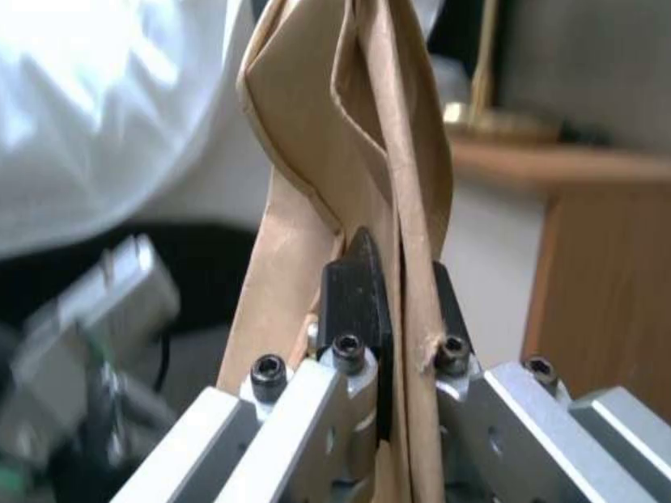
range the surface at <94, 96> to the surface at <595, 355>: 19.9 inches
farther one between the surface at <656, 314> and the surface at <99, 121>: the surface at <99, 121>
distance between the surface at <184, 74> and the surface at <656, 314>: 21.0 inches
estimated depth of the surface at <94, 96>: 15.8 inches
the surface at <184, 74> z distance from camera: 18.8 inches
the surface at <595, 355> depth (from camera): 12.5 inches
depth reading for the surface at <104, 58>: 15.6 inches
